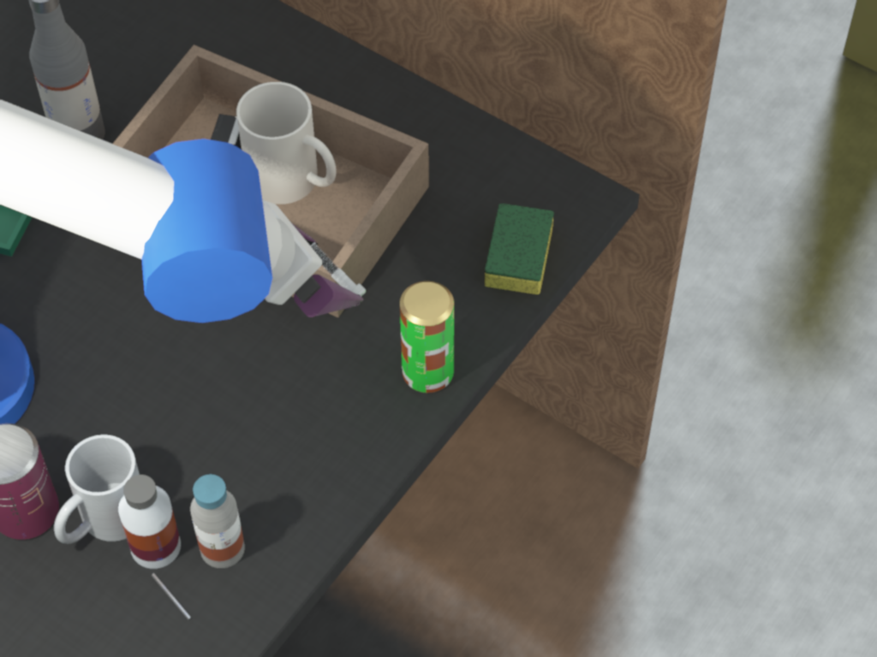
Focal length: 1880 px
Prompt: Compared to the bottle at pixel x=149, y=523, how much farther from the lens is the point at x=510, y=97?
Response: approximately 1.7 ft

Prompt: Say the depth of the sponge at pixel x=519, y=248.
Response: approximately 6.6 ft

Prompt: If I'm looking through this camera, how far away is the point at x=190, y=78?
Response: approximately 6.9 ft

